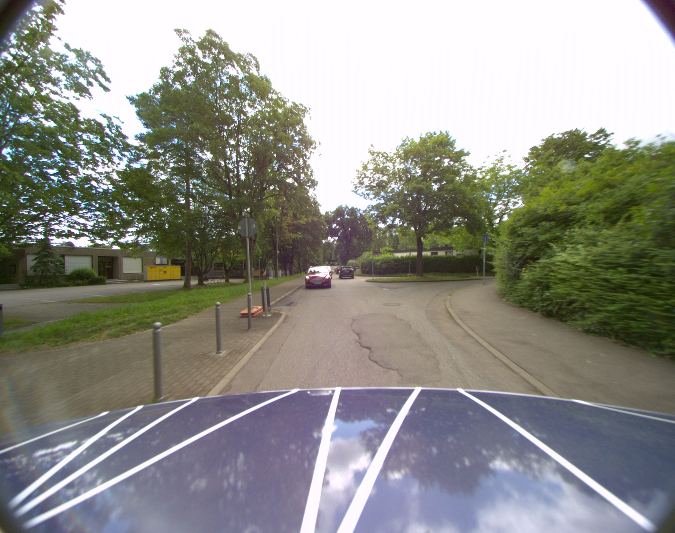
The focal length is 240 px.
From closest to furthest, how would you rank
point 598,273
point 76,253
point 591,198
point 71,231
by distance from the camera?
point 598,273 < point 591,198 < point 71,231 < point 76,253

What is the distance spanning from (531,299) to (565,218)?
85.9 inches

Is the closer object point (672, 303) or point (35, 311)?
point (672, 303)

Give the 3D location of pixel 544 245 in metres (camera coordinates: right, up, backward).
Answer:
(5.23, 0.60, -6.02)

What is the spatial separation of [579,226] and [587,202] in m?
0.84

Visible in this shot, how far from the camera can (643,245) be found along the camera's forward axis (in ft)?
11.9

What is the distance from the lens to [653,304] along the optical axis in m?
3.38

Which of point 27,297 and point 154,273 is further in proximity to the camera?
point 154,273

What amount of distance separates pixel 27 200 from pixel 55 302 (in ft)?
29.1

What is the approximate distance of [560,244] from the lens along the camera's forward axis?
19.0 feet

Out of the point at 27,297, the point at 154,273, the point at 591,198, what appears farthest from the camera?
the point at 154,273

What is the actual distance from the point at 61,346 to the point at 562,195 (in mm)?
13662

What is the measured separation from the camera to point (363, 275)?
3605 centimetres

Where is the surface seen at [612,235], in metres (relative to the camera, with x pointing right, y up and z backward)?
(5.83, 0.72, -5.05)

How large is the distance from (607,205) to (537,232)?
2.06 m

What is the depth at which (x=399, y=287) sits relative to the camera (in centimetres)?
1805

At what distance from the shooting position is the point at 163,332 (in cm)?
636

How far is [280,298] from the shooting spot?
1210cm

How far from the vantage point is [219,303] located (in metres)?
9.75

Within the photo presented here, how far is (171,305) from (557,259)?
11.6m

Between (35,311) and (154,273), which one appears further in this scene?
(154,273)

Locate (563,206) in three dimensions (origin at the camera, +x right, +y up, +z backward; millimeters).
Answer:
(6111, 1696, -6450)

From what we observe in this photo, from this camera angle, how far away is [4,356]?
5.17 metres
